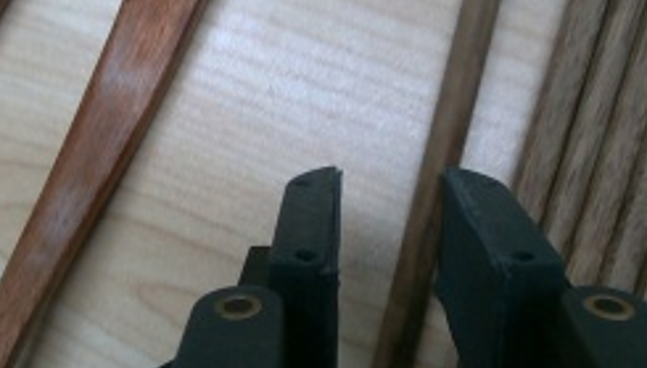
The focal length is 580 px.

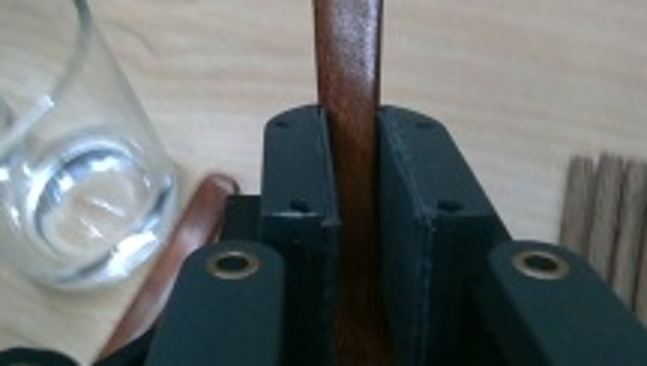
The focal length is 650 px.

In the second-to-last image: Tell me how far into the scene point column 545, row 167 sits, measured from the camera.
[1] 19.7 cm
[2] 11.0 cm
[2]
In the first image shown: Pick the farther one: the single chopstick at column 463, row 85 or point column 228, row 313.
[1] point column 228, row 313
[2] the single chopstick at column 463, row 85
[2]
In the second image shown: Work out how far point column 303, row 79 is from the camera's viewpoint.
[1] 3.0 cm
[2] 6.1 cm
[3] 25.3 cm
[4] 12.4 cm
[3]
